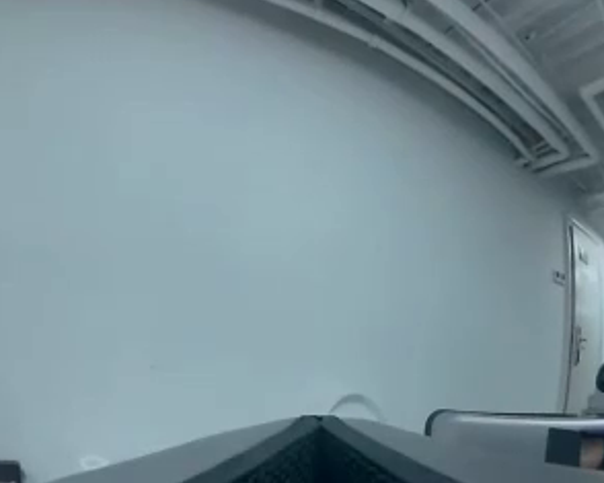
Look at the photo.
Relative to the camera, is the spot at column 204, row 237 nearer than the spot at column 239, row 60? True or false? true
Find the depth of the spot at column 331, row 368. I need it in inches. The spot at column 331, row 368 sits about 42.7 inches away.
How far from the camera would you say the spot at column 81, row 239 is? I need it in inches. The depth is 32.7 inches.
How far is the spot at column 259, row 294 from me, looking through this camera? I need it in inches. That's 40.5 inches.
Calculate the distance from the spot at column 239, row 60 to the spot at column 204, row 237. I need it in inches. The distance is about 29.5 inches.
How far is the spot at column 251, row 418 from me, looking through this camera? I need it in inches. I'd say 36.7 inches.
